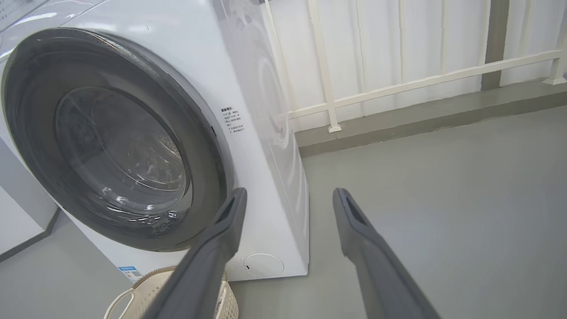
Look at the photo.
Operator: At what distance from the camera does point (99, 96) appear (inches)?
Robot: Approx. 16.1 in.
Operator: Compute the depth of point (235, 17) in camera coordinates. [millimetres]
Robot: Approx. 377 mm.
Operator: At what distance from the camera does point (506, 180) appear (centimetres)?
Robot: Approx. 66.4 cm.
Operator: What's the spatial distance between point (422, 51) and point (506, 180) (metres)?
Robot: Approx. 0.683 m.
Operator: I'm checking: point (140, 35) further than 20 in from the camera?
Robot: No.
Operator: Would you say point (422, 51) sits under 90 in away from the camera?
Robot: Yes.
